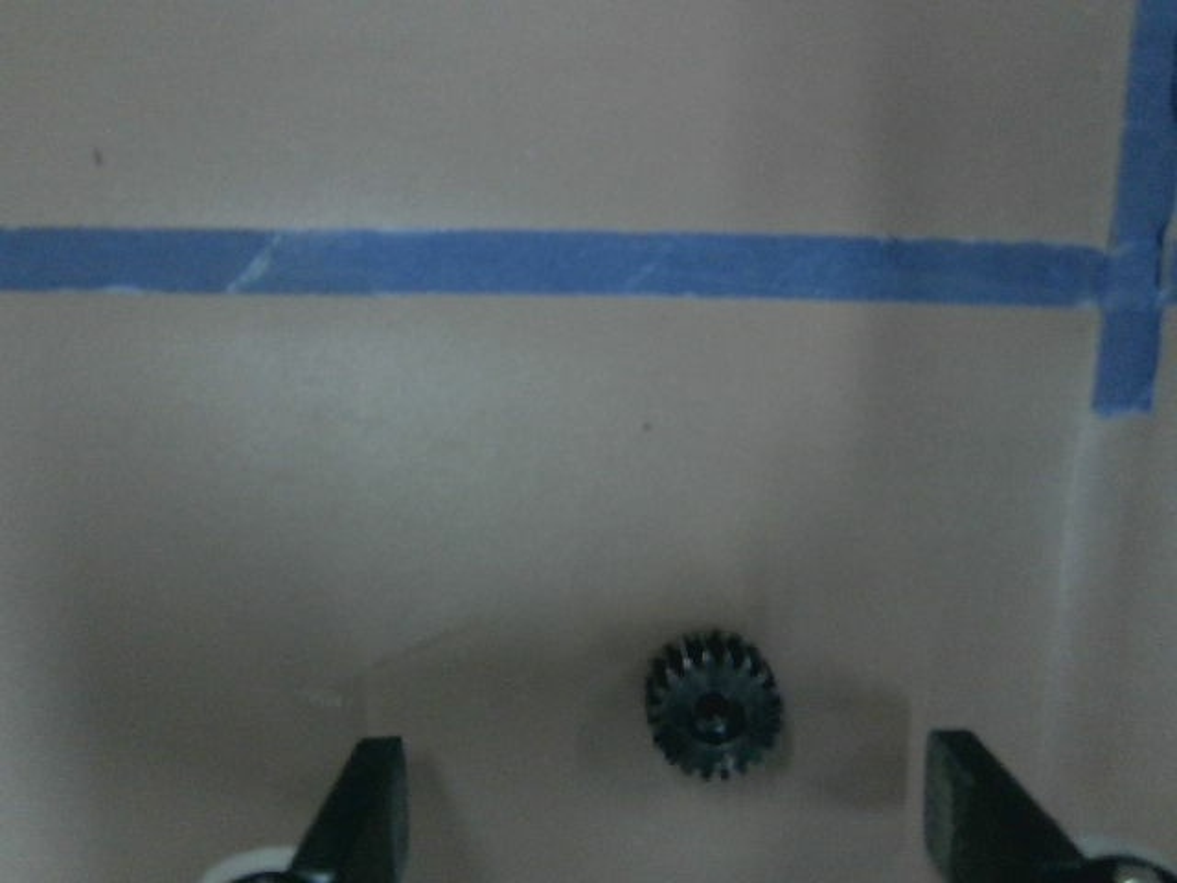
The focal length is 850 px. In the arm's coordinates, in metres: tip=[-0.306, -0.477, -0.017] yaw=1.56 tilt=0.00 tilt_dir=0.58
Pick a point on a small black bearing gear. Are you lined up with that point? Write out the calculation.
Small black bearing gear: at (714, 703)
Where the gripper would land: (659, 750)
Error right in the picture ≈ 0.008 m
Error up in the picture ≈ 0.017 m
Picture right, in the arm's axes = (cos(yaw), sin(yaw)) = (cos(1.56), sin(1.56)) = (0.011, 1.000)
Picture up, in the arm's axes = (-sin(yaw), cos(yaw)) = (-1.000, 0.011)
Move = error right * picture right + error up * picture up = 0.008 * (0.011, 1.000) + 0.017 * (-1.000, 0.011) = (-0.017, 0.008) m
New position = tip + move = (-0.306, -0.477) + (-0.017, 0.008) = (-0.323, -0.469) m
Distance to move = sqrt((-0.017)^2 + 0.008^2) = 0.019 m
Lined up (within 0.02 m)? 0.019 < 0.02, so yes
